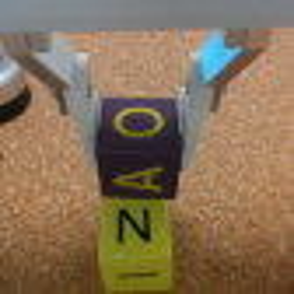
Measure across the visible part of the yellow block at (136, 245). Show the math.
Real size ≈ 3.3 cm
Opposite edges: (99, 245), (169, 245)
Size in the image = 169 - 99 = 70 px
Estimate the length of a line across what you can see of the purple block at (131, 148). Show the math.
Real size ≈ 4.0 cm
Opposite edges: (96, 148), (180, 148)
Size in the image = 180 - 96 = 84 px
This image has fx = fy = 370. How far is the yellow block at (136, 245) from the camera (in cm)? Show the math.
Depth = focal length · real size / size in the image = 370 · 3.3 / 70 = 17.4 cm
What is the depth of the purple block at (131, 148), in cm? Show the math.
Depth = focal length · real size / size in the image = 370 · 4.0 / 84 = 17.6 cm
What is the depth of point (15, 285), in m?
0.20
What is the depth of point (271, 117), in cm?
28.7
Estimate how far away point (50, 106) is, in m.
0.30
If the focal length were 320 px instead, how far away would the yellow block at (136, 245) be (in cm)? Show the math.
Depth = focal length · real size / size in the image = 320 · 3.3 / 70 = 15.1 cm
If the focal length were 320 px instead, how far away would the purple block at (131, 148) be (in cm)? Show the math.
Depth = focal length · real size / size in the image = 320 · 4.0 / 84 = 15.2 cm
